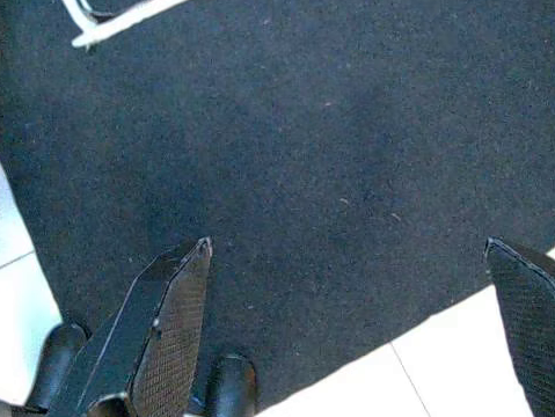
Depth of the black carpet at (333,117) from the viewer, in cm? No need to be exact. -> 72
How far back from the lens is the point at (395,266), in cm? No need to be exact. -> 69
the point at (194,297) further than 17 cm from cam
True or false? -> False.
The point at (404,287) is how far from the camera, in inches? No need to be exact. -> 27
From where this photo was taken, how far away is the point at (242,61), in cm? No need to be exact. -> 75
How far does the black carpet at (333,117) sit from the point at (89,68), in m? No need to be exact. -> 0.39
